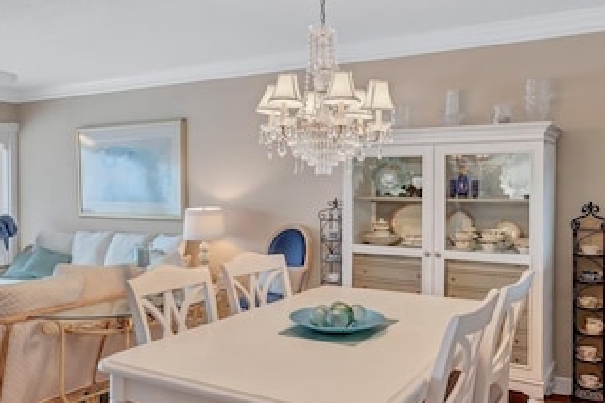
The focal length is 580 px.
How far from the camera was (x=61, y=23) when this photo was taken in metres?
3.68

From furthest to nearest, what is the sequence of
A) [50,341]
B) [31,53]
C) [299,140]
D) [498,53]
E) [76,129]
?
[76,129] → [31,53] → [498,53] → [50,341] → [299,140]

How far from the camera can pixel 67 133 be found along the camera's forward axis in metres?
6.08

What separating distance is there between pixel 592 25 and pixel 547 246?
4.41ft

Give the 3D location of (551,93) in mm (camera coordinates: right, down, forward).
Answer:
(1527, -663, 3506)

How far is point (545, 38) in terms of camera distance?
3553mm

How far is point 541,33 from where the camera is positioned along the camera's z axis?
3545 millimetres

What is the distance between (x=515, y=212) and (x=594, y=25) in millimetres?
1200

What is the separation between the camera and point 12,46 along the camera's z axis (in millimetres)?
4283

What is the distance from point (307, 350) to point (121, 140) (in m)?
4.07

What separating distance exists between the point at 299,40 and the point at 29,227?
13.4 ft

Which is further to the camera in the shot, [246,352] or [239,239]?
[239,239]

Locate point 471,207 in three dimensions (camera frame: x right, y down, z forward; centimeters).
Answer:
(107, 3, 364)

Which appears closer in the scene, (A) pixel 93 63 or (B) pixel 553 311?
(B) pixel 553 311

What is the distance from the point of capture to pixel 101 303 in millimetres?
3145

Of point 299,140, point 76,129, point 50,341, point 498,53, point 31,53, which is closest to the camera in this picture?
point 299,140

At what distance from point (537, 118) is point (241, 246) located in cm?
256

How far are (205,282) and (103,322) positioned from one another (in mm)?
887

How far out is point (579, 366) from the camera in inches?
137

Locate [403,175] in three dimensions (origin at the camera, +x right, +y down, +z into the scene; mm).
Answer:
(675, -178, 3816)

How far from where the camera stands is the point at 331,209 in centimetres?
435

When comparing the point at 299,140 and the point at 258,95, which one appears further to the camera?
the point at 258,95

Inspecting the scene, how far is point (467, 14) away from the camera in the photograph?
3.47 meters
